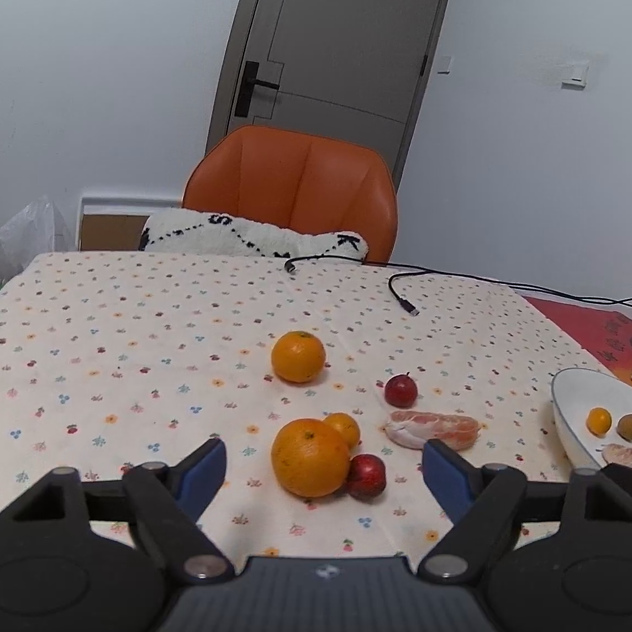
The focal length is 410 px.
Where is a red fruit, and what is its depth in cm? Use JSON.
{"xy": [365, 482], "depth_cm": 21.0}
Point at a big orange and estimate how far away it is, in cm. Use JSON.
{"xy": [310, 454], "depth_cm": 20.1}
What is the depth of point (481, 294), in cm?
59.2
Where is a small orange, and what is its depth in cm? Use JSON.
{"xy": [298, 354], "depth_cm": 28.8}
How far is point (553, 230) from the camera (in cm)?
105.8
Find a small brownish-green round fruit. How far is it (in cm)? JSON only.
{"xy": [629, 427], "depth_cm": 31.6}
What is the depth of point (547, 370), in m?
0.42
